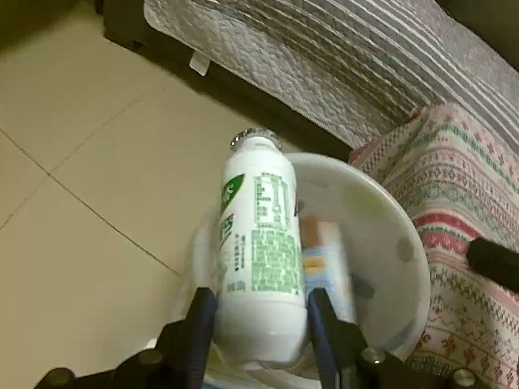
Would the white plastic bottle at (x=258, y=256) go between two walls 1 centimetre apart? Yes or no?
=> No.
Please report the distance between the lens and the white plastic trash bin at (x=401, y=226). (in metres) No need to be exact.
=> The z-distance from the camera to the white plastic trash bin at (x=401, y=226) is 0.25 metres.
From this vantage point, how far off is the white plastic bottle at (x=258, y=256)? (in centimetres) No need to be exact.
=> The white plastic bottle at (x=258, y=256) appears at a camera distance of 11 centimetres.
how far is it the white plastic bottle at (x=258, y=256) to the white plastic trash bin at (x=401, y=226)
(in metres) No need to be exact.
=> The distance of the white plastic bottle at (x=258, y=256) from the white plastic trash bin at (x=401, y=226) is about 0.18 metres.
